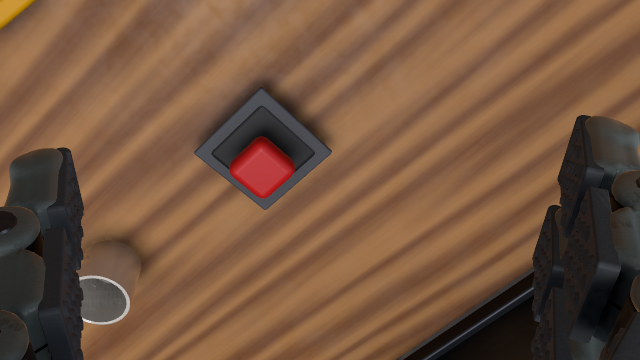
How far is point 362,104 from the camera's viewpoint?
0.648 m

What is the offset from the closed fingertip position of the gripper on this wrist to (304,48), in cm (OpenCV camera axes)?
(-1.6, -14.1, 46.6)

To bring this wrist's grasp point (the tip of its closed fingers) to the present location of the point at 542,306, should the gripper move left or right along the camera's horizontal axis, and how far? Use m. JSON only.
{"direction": "right", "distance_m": 0.053}

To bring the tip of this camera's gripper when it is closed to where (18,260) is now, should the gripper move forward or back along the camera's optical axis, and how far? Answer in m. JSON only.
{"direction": "back", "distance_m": 0.040}

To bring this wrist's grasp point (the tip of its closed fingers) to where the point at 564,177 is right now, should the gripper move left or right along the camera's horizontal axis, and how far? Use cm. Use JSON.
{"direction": "right", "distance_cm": 5.7}

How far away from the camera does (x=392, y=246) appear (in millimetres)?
751

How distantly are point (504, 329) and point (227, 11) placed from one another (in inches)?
21.52

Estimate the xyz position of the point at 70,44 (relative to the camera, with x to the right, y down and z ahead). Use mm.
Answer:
(-258, -140, 598)

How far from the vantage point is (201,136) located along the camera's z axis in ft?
2.160

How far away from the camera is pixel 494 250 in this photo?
762 millimetres

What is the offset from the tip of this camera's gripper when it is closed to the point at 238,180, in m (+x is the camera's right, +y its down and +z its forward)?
(-0.085, -0.001, 0.462)

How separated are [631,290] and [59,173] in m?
0.115

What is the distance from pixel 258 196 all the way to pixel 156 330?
313 mm

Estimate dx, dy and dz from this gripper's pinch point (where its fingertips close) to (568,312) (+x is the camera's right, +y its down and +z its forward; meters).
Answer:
(0.044, 0.022, -0.045)

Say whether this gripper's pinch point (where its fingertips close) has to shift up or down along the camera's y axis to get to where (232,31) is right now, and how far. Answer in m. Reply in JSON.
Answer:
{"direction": "up", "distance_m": 0.155}

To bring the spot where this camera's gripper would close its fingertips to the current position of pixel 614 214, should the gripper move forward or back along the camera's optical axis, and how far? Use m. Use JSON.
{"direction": "back", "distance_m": 0.044}

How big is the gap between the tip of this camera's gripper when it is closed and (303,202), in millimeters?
565

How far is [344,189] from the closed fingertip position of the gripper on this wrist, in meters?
0.558

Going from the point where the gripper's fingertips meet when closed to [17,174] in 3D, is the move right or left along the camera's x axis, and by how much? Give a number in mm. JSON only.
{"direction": "left", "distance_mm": 67}

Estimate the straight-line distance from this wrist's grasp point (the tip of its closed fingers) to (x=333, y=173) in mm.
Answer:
546
